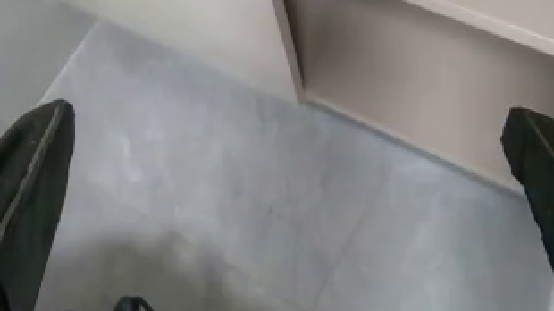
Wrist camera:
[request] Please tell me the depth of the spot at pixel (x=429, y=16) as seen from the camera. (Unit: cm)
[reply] Around 79.2 cm
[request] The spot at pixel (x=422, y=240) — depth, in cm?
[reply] Around 82.8 cm
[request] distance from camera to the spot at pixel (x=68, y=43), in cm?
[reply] Around 98.7 cm
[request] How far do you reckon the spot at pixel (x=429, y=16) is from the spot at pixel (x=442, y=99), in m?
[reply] Around 0.118 m
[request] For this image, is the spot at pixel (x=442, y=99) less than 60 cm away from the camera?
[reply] No
